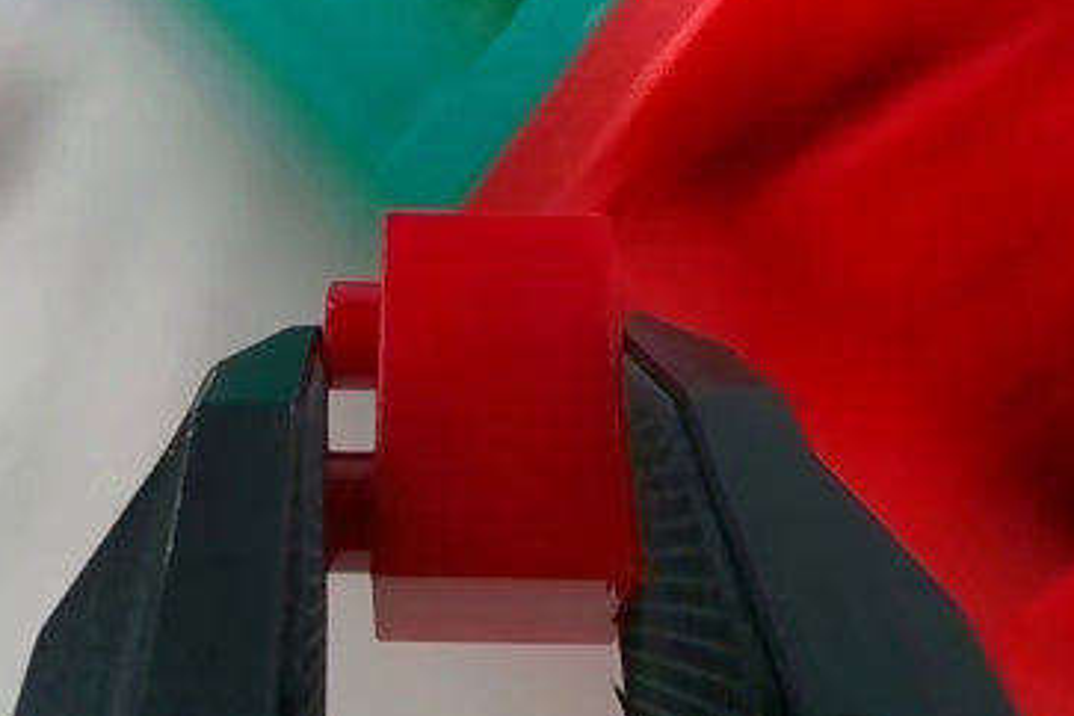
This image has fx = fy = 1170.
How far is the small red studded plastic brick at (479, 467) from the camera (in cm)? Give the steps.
Real size ≈ 3.4 cm
Endpoints: (472, 212), (485, 641)
Size in pixels = √((485 - 472)² + (641 - 212)²) = 429 px
Depth = focal length · real size / size in pixels = 1170 · 3.4 / 429 = 9.3 cm
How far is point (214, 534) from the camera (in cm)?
6.8
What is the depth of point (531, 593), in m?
0.08
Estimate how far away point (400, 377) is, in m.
0.09
